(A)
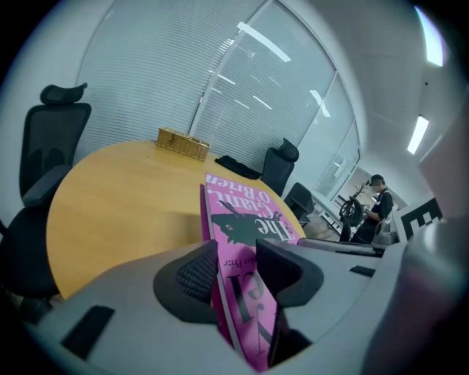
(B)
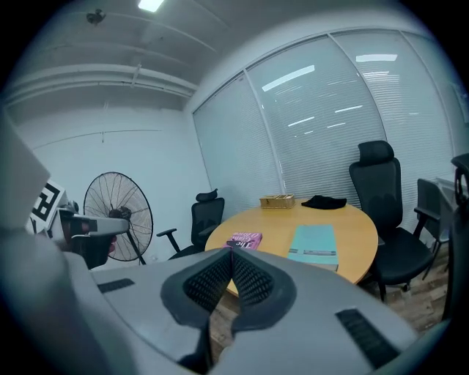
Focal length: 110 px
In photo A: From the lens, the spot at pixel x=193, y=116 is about 26.4 inches away.
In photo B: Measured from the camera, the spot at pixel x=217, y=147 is 55.9 inches away.
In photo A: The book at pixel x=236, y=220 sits 5.3 inches from the camera.
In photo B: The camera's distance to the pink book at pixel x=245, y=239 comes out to 20.2 inches.
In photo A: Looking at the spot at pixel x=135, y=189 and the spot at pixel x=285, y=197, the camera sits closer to the spot at pixel x=135, y=189.
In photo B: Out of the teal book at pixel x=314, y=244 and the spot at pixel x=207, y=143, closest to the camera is the teal book at pixel x=314, y=244.
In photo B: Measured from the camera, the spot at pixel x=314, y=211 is 24.7 inches away.
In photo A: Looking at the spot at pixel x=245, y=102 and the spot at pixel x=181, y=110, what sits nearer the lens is the spot at pixel x=181, y=110.
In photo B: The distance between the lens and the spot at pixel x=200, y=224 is 50.7 inches.
